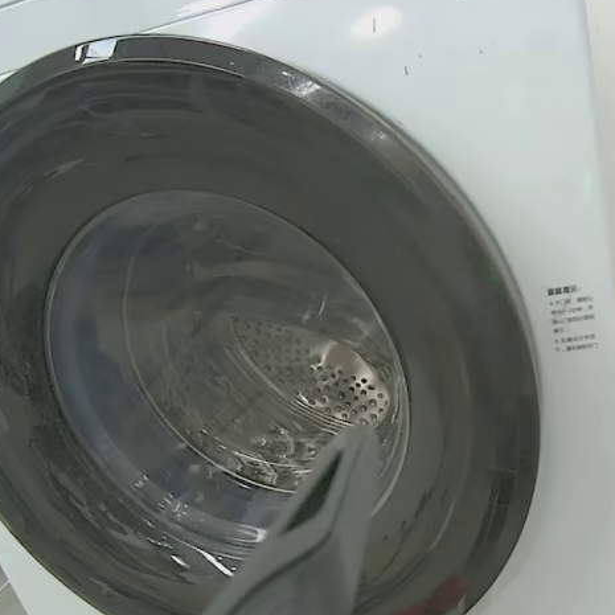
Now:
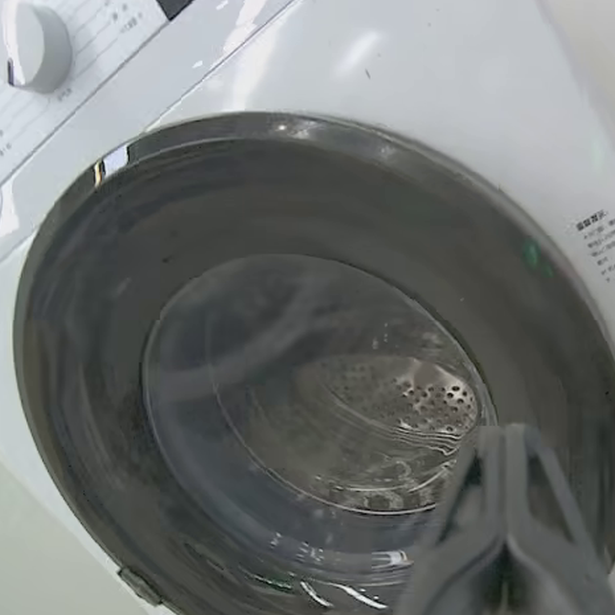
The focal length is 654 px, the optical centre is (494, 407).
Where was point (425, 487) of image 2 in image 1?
[306, 473]
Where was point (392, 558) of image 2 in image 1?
[257, 535]
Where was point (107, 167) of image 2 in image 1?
[92, 52]
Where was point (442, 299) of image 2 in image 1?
[396, 307]
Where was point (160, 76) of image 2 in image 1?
out of view
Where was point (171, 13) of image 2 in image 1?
out of view
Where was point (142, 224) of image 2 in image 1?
[116, 118]
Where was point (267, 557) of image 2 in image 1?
[120, 490]
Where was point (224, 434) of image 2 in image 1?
[119, 351]
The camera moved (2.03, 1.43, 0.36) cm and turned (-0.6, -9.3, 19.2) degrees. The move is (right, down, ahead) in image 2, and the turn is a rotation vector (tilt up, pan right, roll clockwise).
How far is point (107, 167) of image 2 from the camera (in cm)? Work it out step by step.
Match in image 1: (92, 52)
Lens distortion: too large to triangulate
Depth ≈ 40.9 cm
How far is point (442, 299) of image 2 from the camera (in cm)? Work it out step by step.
Match in image 1: (396, 307)
Lens distortion: small
With the camera's turn undone = (396, 307) rotated by (0.6, 9.3, -19.2) degrees = (473, 321)
Disparity in x = 473 - 442 = 31 px
Pixels from centre = 473 - 494 = -21 px
Depth = (focal length * move right - pixels from centre * move ahead) / disparity = (654 * 2.03 - (-21) * 0.36) / 31 = (1327.62 - (-7.56)) / 31 = 1335.18 / 31 = 43.1 cm
